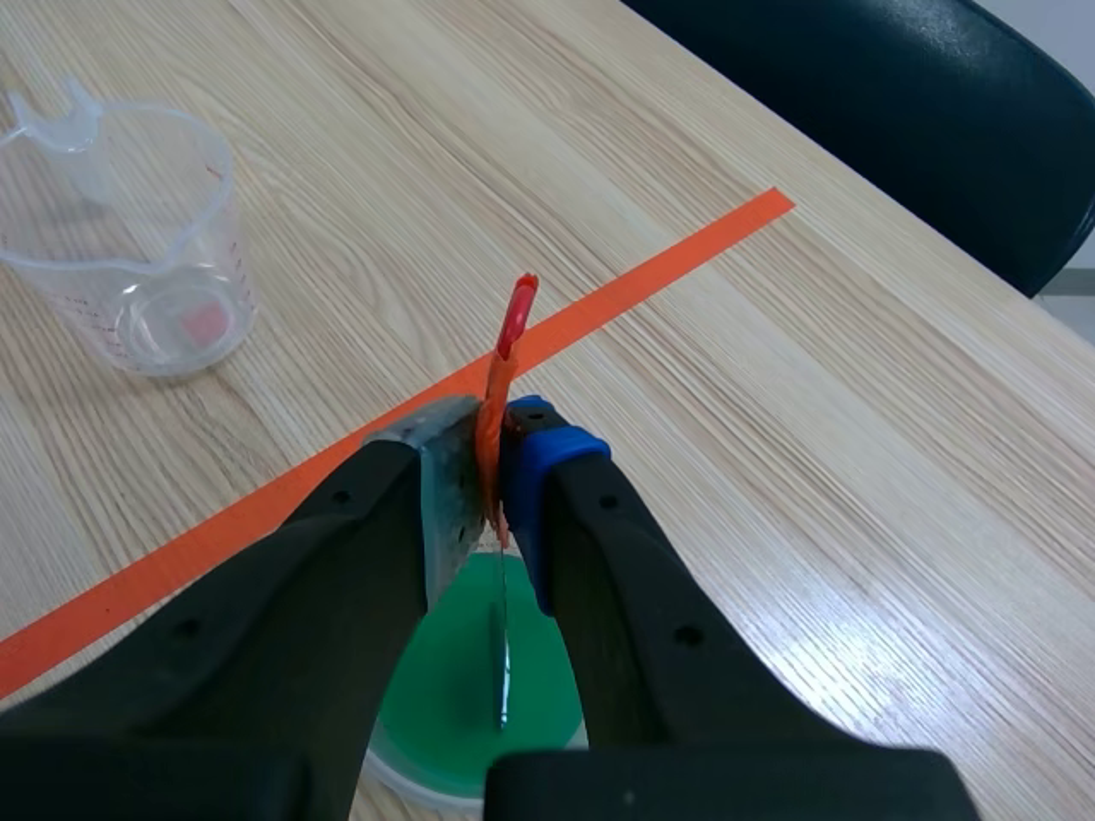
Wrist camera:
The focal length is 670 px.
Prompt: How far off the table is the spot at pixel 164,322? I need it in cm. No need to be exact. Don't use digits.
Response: five centimetres

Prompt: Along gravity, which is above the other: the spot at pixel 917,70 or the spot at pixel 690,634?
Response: the spot at pixel 690,634

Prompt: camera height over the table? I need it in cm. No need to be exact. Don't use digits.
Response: twenty-eight centimetres

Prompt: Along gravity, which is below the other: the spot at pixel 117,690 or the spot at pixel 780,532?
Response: the spot at pixel 780,532

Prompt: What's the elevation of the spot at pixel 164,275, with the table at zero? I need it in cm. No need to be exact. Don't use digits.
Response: eight centimetres

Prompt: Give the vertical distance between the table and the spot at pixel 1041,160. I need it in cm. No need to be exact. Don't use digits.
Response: four centimetres

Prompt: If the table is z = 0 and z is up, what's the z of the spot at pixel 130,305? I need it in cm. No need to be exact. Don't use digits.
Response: six centimetres

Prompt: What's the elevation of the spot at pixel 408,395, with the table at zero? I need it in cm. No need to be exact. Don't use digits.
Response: zero centimetres

